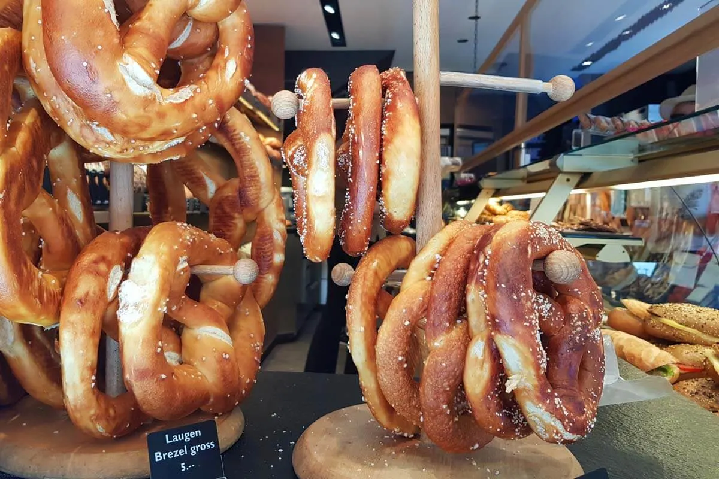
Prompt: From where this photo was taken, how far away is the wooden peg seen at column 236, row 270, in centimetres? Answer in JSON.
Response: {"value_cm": 48.7}

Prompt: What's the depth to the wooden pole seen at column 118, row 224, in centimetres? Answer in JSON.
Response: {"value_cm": 55.9}

